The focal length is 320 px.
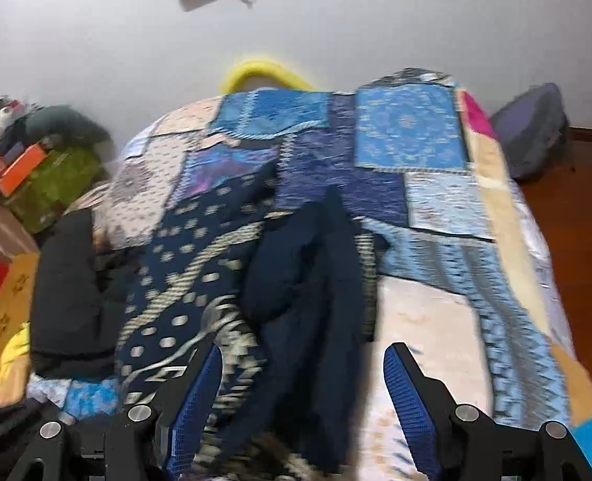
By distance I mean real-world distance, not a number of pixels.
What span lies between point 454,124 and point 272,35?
92.2 cm

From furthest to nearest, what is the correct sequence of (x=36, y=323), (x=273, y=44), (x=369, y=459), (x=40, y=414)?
1. (x=273, y=44)
2. (x=36, y=323)
3. (x=369, y=459)
4. (x=40, y=414)

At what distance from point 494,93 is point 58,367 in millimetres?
1692

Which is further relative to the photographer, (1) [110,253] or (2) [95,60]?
(2) [95,60]

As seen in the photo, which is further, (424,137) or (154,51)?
(154,51)

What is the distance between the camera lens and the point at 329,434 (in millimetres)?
166

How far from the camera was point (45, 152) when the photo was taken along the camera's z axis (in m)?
1.169

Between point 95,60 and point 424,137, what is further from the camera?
point 95,60

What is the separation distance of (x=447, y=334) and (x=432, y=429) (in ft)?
0.589

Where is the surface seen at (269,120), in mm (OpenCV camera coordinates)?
(-53, -240, 615)

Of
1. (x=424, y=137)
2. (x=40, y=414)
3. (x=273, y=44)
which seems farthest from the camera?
(x=273, y=44)

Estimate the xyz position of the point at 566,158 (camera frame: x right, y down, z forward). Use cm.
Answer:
(121.0, -40.8, 104.9)

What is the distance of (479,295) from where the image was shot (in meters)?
0.283

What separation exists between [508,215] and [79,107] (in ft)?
6.025

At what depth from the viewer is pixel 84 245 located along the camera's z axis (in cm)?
44.8

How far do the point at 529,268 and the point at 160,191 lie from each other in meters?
0.615

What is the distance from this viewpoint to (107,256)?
0.520m

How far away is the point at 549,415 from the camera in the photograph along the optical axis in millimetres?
162

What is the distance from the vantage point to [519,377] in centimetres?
19.1

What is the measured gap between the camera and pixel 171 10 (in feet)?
3.313

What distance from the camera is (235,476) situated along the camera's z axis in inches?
6.97

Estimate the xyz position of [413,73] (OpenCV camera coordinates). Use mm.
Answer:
(246, -361, 591)

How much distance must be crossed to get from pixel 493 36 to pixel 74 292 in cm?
155.4
